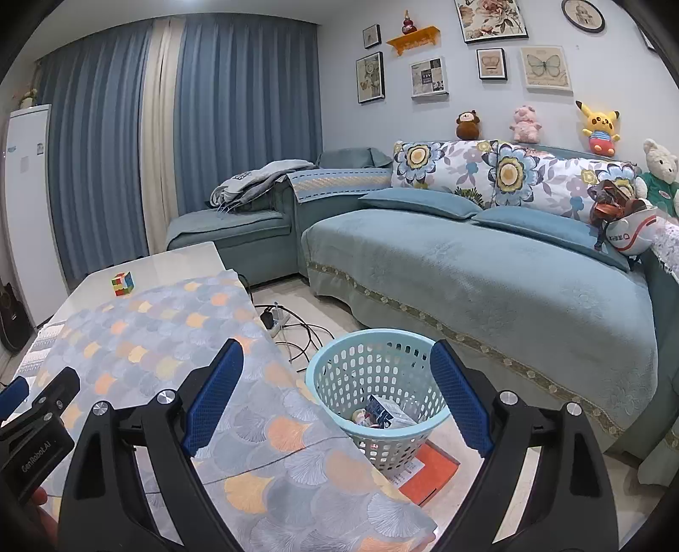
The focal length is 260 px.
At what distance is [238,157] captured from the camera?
6.904ft

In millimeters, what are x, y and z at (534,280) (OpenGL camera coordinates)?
(485, -11, -517)

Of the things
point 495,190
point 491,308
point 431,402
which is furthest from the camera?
point 495,190

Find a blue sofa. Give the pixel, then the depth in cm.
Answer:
[467,271], 65.4 cm

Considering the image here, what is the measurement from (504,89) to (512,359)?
1438 millimetres

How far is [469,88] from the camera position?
1.16 metres

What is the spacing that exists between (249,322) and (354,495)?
0.36 metres

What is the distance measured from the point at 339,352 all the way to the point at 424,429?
0.821 ft

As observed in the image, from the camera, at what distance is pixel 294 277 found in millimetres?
1665

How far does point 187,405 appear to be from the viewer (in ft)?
0.22

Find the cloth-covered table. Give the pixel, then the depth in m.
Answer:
[169, 339], 0.403 m

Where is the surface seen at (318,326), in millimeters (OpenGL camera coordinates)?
(-95, -226, -1159)

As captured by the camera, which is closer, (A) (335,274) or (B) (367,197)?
(A) (335,274)

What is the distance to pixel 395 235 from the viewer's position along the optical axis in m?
0.92

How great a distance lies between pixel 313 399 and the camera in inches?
12.06

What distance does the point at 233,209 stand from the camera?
1529 mm

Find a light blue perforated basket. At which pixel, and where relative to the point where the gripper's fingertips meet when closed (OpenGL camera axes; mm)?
[377, 373], offset (86, -184, -435)

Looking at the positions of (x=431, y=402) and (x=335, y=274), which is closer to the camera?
(x=431, y=402)

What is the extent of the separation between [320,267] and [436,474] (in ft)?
3.38

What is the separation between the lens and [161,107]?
151.8 cm
